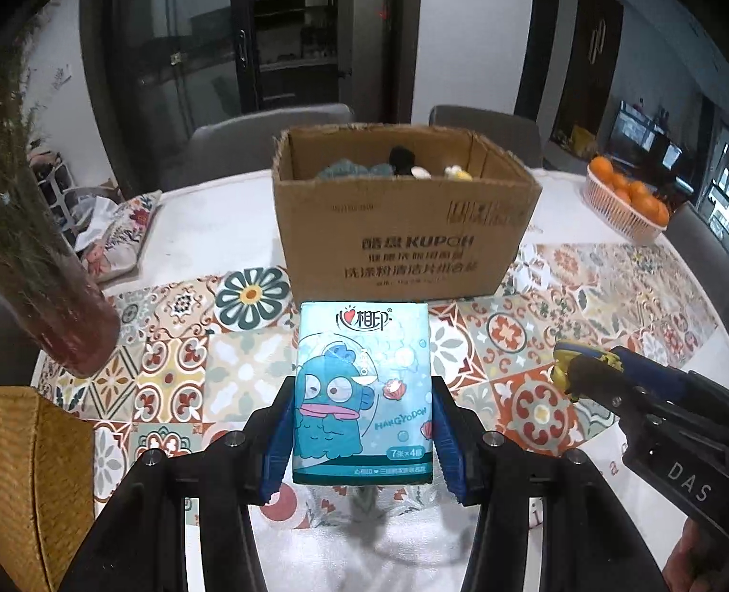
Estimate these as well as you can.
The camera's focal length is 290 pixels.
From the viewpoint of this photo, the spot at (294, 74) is 232.6 cm away.
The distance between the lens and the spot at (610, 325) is 30.8 cm.
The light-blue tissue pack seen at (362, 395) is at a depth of 9.9 cm.
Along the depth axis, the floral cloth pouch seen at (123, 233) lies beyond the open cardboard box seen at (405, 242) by 9.1 cm.
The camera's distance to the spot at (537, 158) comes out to 66.8 cm.
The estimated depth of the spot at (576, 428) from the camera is 22.2 cm.
